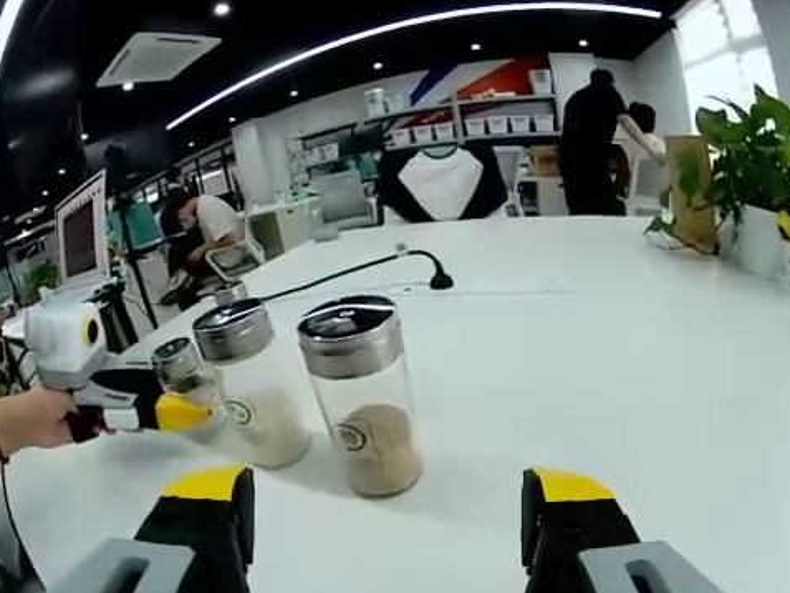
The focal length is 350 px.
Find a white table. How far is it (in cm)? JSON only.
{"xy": [656, 383], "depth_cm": 24.0}
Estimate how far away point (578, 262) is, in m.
0.542
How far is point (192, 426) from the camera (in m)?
0.250
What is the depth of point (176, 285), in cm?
202.5
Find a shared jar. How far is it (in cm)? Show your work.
Location: (356, 398)
Opposite edges: (319, 403), (409, 390)
Apparent size = √((409 - 319)² + (403 - 390)²) = 91 px
Physical size ≈ 4.8 cm
Depth = focal length × physical size / apparent size = 350 × 4.8 / 91 = 18.5 cm
